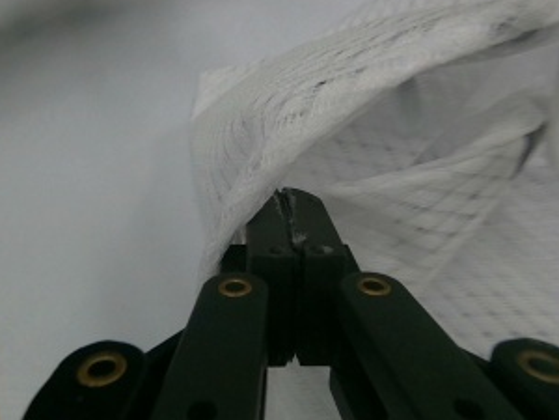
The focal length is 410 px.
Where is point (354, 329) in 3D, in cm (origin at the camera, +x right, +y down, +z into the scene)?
(1.2, 2.0, 6.7)

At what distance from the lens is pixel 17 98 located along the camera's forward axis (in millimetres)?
257

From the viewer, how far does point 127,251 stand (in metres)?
0.178

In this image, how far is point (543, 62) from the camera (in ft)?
0.502

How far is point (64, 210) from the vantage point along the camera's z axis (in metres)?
0.200

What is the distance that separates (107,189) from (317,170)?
0.345 feet

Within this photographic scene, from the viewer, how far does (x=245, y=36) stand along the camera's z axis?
22.1cm

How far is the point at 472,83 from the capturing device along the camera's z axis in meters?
0.165

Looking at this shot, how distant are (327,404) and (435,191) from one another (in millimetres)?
78

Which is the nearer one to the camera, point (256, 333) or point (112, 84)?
point (256, 333)

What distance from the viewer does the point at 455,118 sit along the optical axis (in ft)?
0.530

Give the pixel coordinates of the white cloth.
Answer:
(384,107)

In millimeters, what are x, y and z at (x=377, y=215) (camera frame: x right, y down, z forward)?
(34, 2, 143)

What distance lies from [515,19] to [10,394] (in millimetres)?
229

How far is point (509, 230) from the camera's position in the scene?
0.428 ft

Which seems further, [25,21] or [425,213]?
[25,21]

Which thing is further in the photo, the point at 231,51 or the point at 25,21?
the point at 25,21
